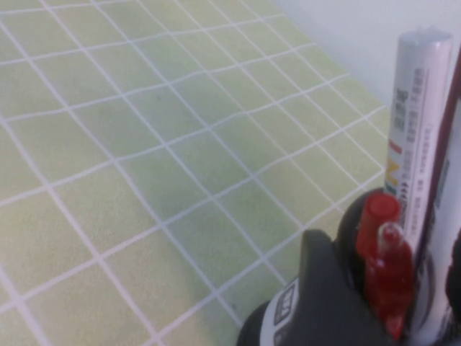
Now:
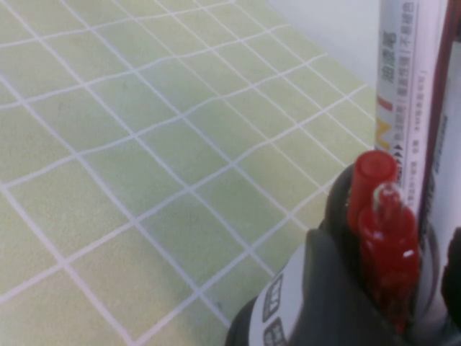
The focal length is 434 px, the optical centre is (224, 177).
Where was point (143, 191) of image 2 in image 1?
[171, 197]
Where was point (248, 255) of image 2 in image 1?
[262, 263]
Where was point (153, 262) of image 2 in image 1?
[177, 263]
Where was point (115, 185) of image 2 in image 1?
[146, 190]
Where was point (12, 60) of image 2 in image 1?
[59, 69]
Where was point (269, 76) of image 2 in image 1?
[292, 93]
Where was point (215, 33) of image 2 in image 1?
[243, 50]
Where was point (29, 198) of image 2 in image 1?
[71, 198]
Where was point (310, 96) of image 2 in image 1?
[329, 115]
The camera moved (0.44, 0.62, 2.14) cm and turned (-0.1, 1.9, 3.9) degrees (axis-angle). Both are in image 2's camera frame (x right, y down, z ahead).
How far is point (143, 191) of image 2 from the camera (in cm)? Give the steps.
Same point in image 1: (171, 197)
Lens distortion: small
Corrected for the turn = (171, 197) rotated by (0.1, -1.9, -3.9) degrees = (158, 200)
Disparity in x = 158 - 143 = 15 px
Pixels from centre = 158 - 224 = -66 px
Depth = (focal length * move right - pixels from centre * move ahead) / disparity = (434 * 0.44 - (-66) * 2.14) / 15 = (190.96 - (-141.24)) / 15 = 332.2 / 15 = 22.1 cm
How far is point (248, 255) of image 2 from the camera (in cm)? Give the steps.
Same point in image 1: (262, 263)
Lens distortion: small
Corrected for the turn = (262, 263) rotated by (0.1, -1.9, -3.9) degrees = (253, 260)
Disparity in x = 253 - 248 = 5 px, too small to triangulate
Depth by eye: about 22.6 cm
